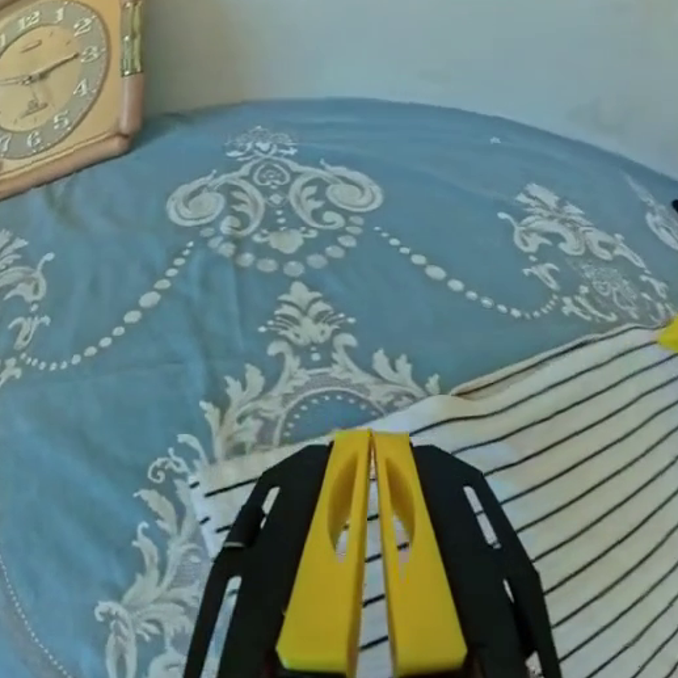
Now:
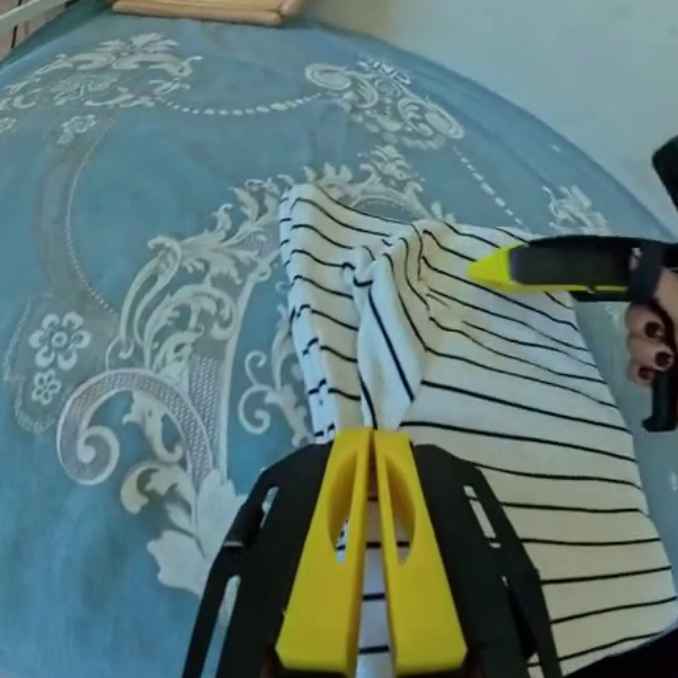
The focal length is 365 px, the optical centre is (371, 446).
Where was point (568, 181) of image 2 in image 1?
[522, 182]
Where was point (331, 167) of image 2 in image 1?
[234, 380]
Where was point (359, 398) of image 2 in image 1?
out of view
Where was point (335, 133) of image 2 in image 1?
[225, 306]
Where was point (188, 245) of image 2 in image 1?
[131, 604]
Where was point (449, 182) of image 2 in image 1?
[386, 297]
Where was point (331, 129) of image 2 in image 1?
[218, 302]
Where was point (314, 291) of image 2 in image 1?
hidden
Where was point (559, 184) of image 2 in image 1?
[514, 194]
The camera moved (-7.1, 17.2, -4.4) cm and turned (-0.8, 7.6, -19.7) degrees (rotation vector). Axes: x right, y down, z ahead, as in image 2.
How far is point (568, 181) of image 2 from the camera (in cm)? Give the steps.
Same point in image 1: (522, 182)
Lens distortion: too large to triangulate
Depth ≈ 50.0 cm
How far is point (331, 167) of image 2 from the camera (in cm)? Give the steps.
Same point in image 1: (234, 380)
Lens distortion: too large to triangulate
Depth ≈ 28.2 cm
